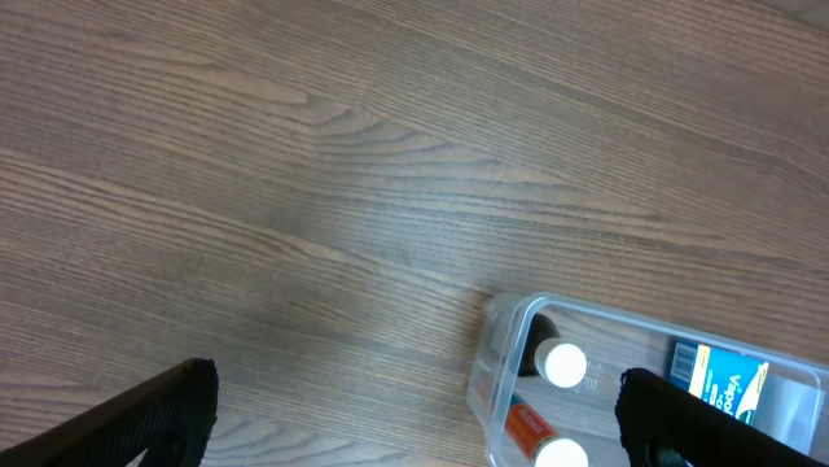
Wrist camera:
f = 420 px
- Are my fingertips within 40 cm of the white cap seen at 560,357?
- yes
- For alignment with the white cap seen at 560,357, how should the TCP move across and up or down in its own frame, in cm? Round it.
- right by 10 cm and down by 13 cm
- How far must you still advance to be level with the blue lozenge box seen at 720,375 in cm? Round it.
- around 22 cm
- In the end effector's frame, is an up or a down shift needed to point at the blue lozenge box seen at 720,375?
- down
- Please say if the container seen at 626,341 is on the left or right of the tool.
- right
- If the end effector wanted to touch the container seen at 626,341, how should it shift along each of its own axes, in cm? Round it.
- right by 21 cm, down by 21 cm and forward by 26 cm
